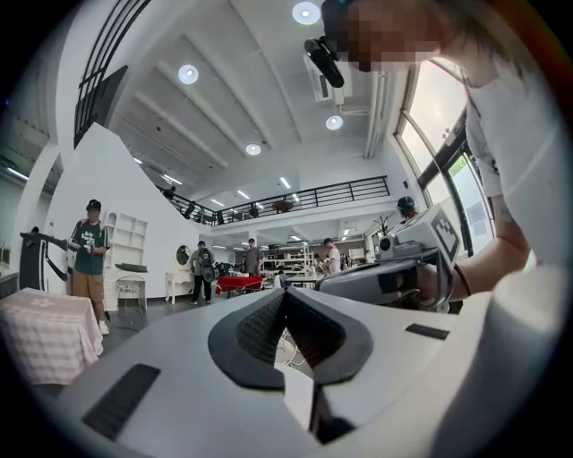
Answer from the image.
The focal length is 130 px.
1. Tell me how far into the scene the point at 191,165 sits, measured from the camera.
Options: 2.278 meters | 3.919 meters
3.919 meters
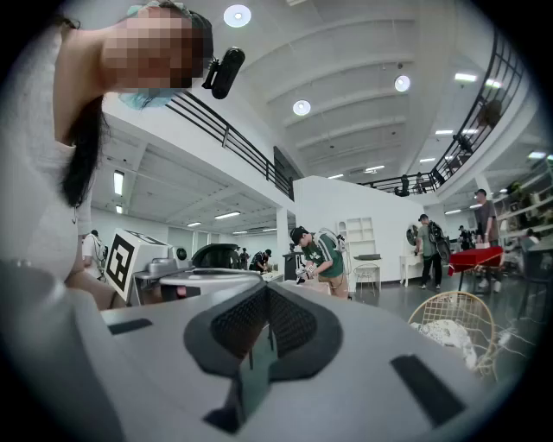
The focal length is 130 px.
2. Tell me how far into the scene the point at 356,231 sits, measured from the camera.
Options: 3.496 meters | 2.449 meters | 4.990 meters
2.449 meters
